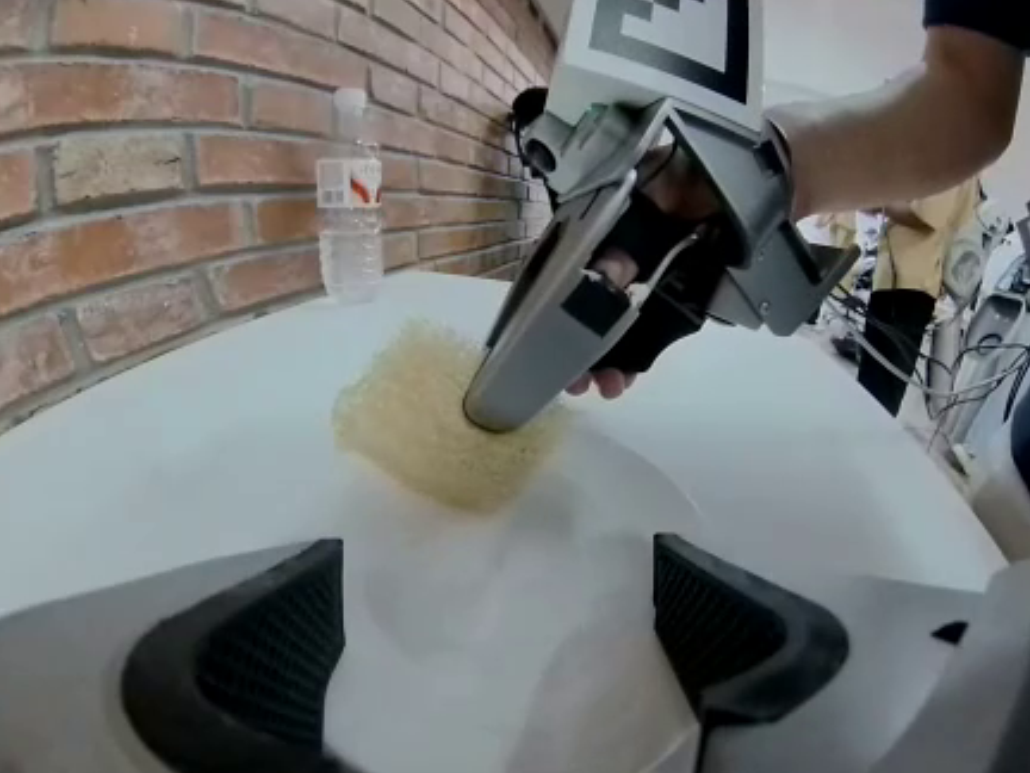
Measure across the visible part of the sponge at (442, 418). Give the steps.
Real size ≈ 8.4 cm
Edge pixels: (368, 369), (528, 476)
Size in the image = √((528 − 368)² + (476 − 369)²) = 192 px
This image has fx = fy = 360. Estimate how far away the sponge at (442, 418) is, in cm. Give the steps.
Distance from the camera = focal length × real size ÷ size in the image = 360 × 8.4 ÷ 192 = 15.8 cm
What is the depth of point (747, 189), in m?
0.11
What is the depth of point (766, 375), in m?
0.29
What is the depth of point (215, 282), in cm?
28.1
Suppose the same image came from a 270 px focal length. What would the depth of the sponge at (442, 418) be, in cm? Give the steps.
Distance from the camera = focal length × real size ÷ size in the image = 270 × 8.4 ÷ 192 = 11.8 cm
